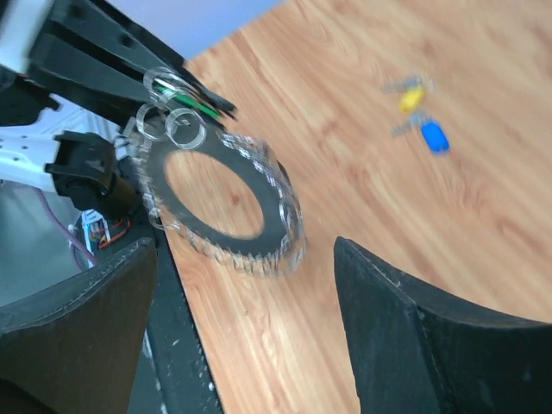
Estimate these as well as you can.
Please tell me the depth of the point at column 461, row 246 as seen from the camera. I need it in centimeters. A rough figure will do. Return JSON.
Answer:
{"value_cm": 41}
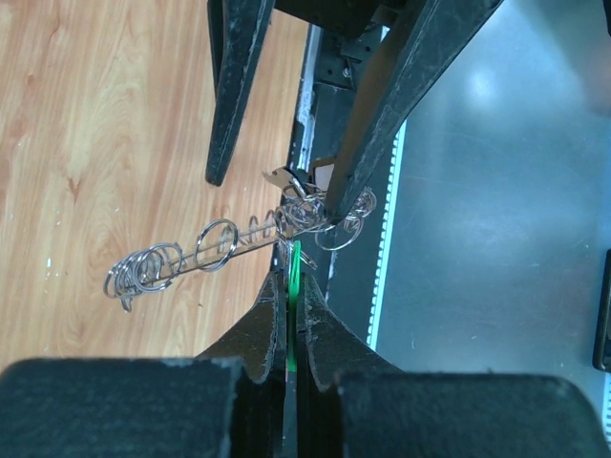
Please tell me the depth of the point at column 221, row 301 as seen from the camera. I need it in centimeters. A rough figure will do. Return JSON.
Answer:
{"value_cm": 42}
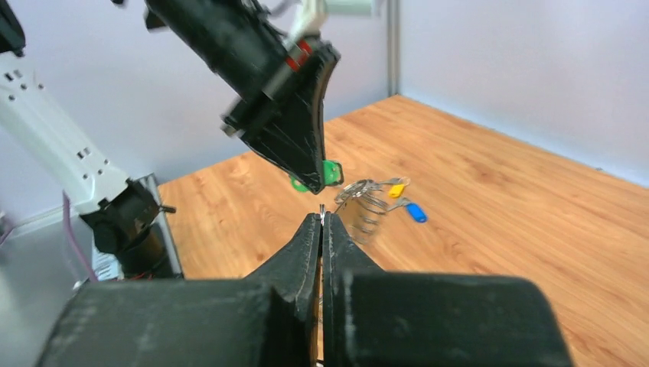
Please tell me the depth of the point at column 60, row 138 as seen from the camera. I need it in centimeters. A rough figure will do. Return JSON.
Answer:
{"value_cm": 39}
